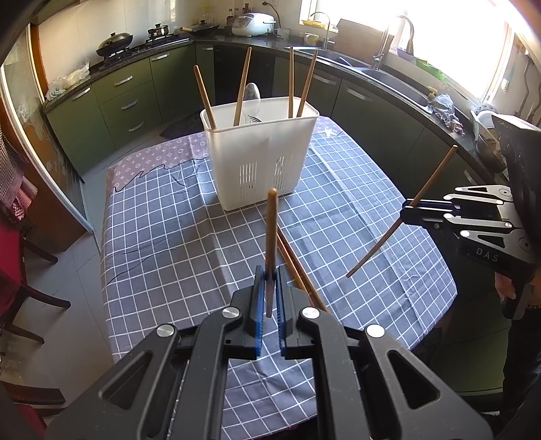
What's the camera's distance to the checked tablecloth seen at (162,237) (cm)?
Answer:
30.1 centimeters
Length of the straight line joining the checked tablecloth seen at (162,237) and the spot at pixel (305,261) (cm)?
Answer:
22.6 centimeters
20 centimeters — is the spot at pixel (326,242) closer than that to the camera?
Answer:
no
